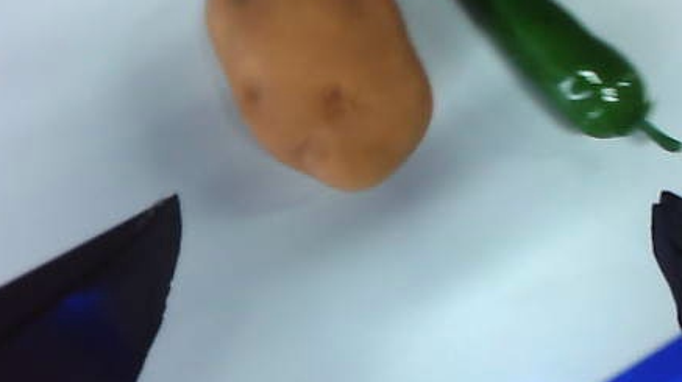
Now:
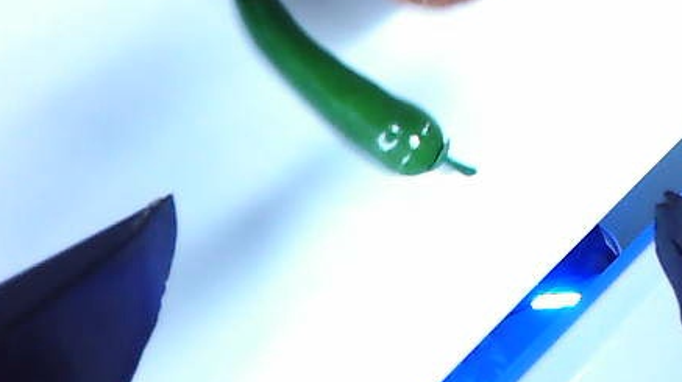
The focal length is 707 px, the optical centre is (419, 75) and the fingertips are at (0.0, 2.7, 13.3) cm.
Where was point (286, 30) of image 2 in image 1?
out of view
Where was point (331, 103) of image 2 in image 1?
[512, 30]
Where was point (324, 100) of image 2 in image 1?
[504, 26]
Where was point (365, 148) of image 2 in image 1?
[546, 94]
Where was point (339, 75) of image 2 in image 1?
out of view
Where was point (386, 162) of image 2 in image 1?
[568, 115]
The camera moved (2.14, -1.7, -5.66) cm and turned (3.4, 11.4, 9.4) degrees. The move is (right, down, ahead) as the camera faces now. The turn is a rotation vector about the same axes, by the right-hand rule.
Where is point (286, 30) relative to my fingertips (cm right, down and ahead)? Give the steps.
In image 1: out of view, so can't triangulate
Depth by eye ≈ 31.8 cm
Right of the camera = (x − centre x) × depth ÷ focal length = (286 − 419) × 31.8 ÷ 707 = -6.0 cm
Down from the camera = (y − centre y) × depth ÷ focal length = (30 − 75) × 31.8 ÷ 707 = -2.0 cm
From the fingertips = (right, down, depth) − fingertips = (-6.0, -2.0, 31.8) − (0.0, 2.7, 13.3) = (-6.0, -4.7, 18.5) cm
Between the fingers? no
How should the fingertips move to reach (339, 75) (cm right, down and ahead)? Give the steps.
In image 1: out of view, so can't triangulate
Depth by eye ≈ 30.6 cm
Right of the camera = (x − centre x) × depth ÷ focal length = (339 − 419) × 30.6 ÷ 707 = -3.5 cm
Down from the camera = (y − centre y) × depth ÷ focal length = (75 − 75) × 30.6 ÷ 707 = 0.0 cm
From the fingertips = (right, down, depth) − fingertips = (-3.5, 0.0, 30.6) − (0.0, 2.7, 13.3) = (-3.5, -2.7, 17.3) cm
Between the fingers? no
